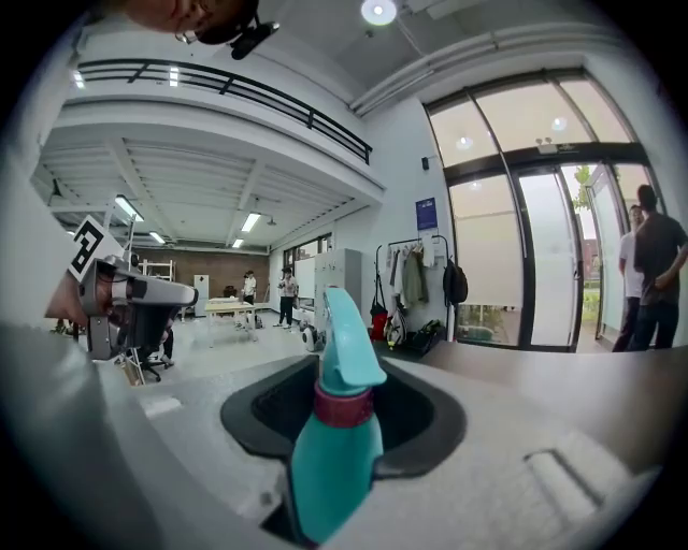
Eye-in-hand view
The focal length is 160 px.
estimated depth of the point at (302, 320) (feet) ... 13.0
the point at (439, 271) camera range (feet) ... 6.3
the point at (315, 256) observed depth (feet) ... 10.5
